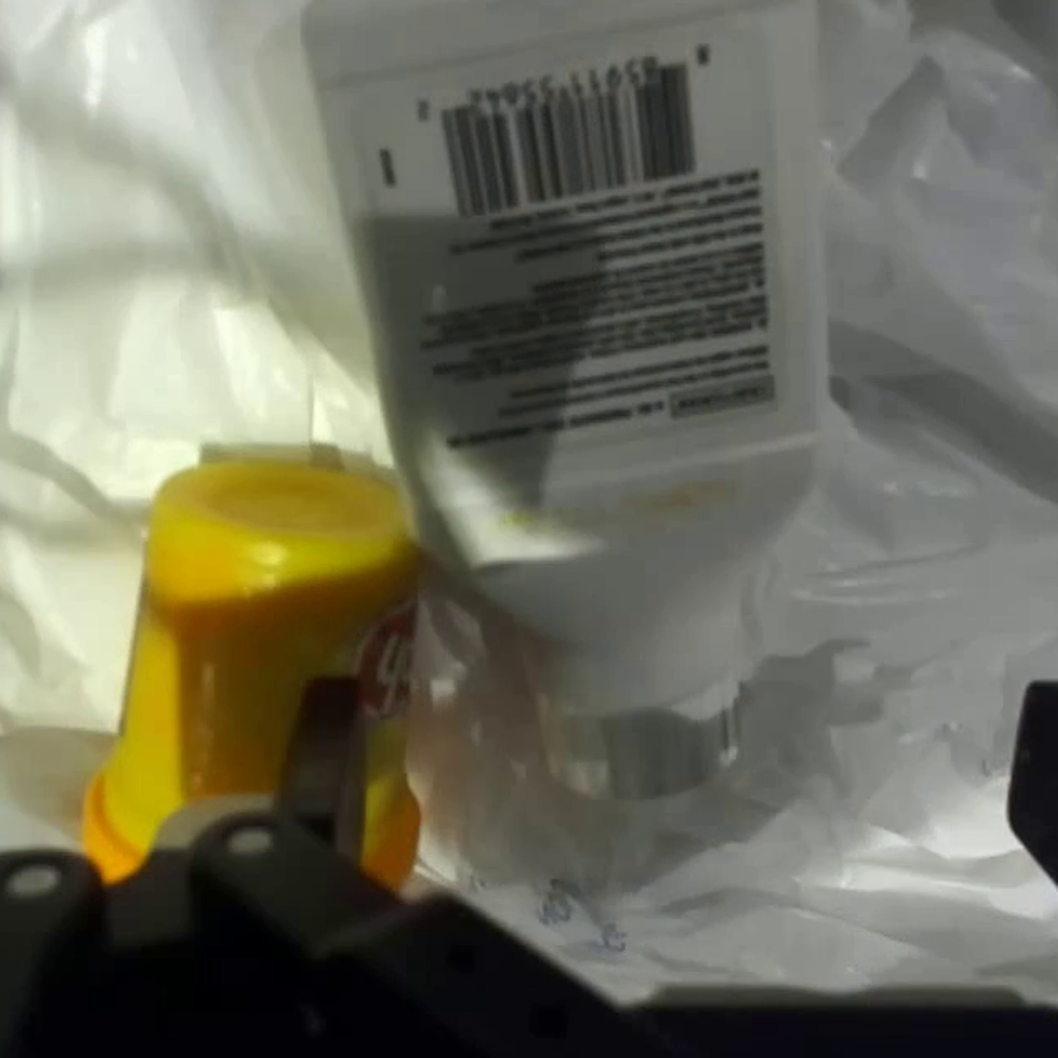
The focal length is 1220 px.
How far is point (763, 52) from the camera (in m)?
0.128
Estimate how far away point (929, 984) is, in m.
0.222
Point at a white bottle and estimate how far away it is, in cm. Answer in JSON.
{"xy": [566, 93], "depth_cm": 13.0}
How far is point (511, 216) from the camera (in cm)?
13.6
